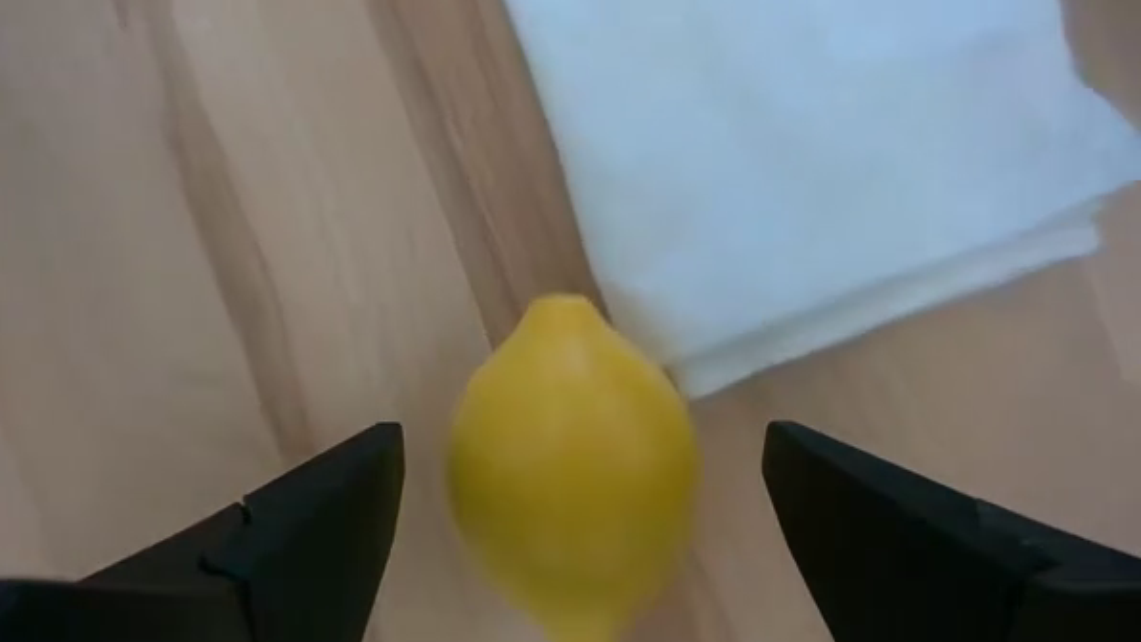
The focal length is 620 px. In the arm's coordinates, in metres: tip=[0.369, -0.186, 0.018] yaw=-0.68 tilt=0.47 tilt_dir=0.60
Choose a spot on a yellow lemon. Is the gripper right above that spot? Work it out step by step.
Yellow lemon: at (573, 458)
Spot straight below the gripper: (590, 455)
Gap right in the picture ≈ -0.004 m
Gap up in the picture ≈ 0.000 m
Picture right, in the arm's axes = (cos(yaw), sin(yaw)) = (cos(-0.68), sin(-0.68)) = (0.778, -0.629)
Picture up, in the arm's axes = (-sin(yaw), cos(yaw)) = (0.629, 0.778)
Move = gap right * picture right + gap up * picture up = -0.004 * (0.778, -0.629) + 0.000 * (0.629, 0.778) = (-0.003, 0.003) m
Target = tip + move = (0.369, -0.186) + (-0.003, 0.003) = (0.366, -0.183) m
Length of the move = sqrt((-0.003)^2 + 0.003^2) = 0.004 m
Lined up (within 0.02 m)? 0.004 < 0.02, so yes
